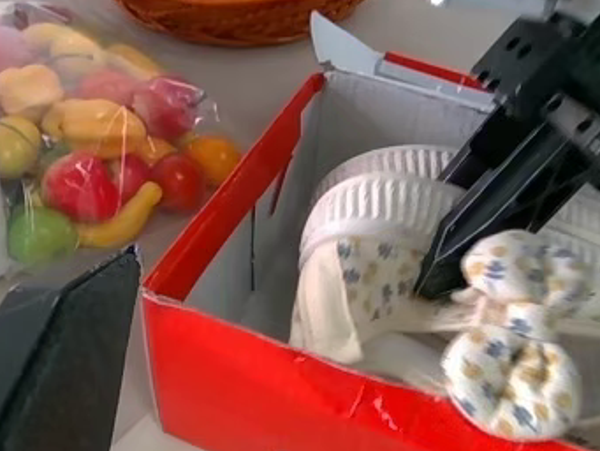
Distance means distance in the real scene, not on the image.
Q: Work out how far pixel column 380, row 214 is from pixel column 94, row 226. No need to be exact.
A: about 14 cm
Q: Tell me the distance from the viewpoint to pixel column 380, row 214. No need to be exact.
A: about 24 cm
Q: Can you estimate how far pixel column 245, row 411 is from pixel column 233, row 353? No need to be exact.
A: about 3 cm
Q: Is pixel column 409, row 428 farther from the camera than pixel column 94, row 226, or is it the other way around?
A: pixel column 94, row 226
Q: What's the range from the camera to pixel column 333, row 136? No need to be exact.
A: about 32 cm
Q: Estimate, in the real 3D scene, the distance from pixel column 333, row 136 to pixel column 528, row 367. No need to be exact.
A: about 17 cm
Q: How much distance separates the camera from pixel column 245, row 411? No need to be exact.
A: about 23 cm
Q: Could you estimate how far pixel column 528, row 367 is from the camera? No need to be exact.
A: about 18 cm
